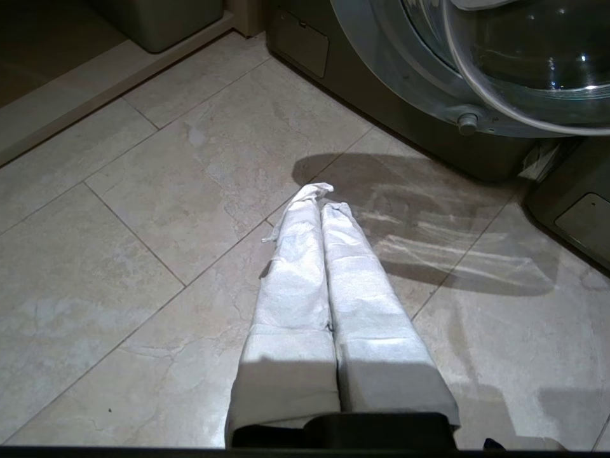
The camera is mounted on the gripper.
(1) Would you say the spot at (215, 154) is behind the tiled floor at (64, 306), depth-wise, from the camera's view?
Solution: Yes.
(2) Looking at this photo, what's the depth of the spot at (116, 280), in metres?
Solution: About 0.730 metres.
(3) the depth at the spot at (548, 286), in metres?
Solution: About 0.795 metres.
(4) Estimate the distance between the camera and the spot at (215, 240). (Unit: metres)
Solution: About 0.786 metres.
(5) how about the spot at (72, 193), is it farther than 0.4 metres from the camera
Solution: Yes.
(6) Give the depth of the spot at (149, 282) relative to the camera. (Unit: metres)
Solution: About 0.733 metres.
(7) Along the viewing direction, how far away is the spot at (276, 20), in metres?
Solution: About 0.959 metres.
